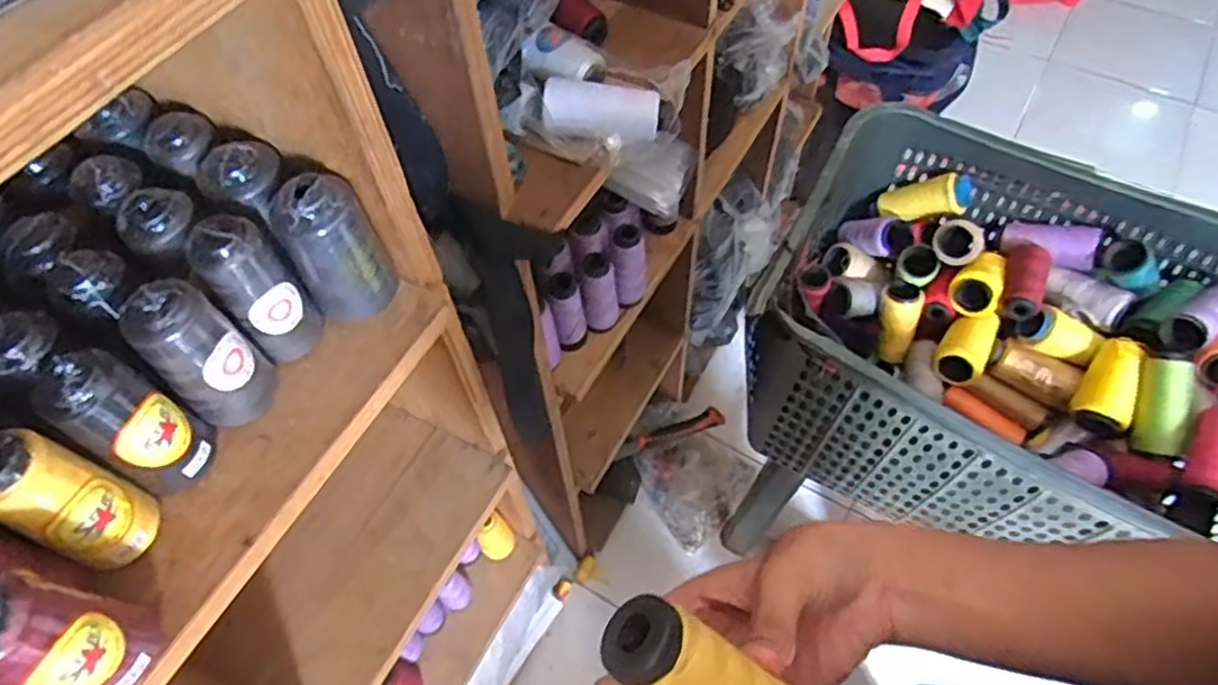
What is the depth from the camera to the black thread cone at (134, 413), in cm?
41.8
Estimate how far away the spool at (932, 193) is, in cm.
94.9
